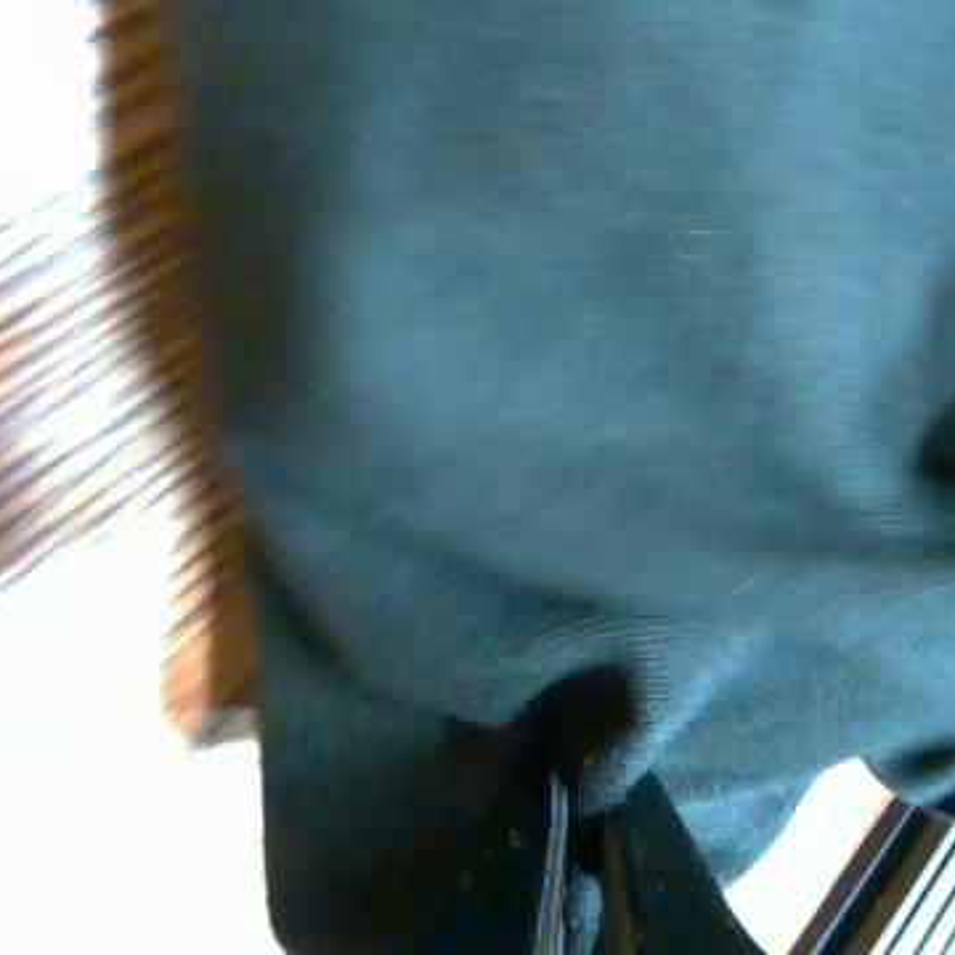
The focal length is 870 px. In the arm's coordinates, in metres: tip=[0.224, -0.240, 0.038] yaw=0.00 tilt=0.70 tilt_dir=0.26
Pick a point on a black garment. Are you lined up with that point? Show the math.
Black garment: pixel (752, 473)
Spot straight below the gripper: (464, 695)
Offset right in the picture ≈ 0.055 m
Offset up in the picture ≈ 0.020 m
Picture right, in the arm's axes = (cos(yaw), sin(yaw)) = (cos(0.00), sin(0.00)) = (1.000, 0.000)
Picture up, in the arm's axes = (-sin(yaw), cos(yaw)) = (0.000, 1.000)
Move = offset right × picture right + offset up × picture up = 0.055 × (1.000, 0.000) + 0.020 × (0.000, 1.000) = (0.055, 0.020) m
Target = tip + move = (0.224, -0.240) + (0.055, 0.020) = (0.279, -0.220) m
Length of the move = √(0.055² + 0.020²) = 0.059 m
Lined up (within 0.02 m)? 0.059 ≥ 0.02, so no
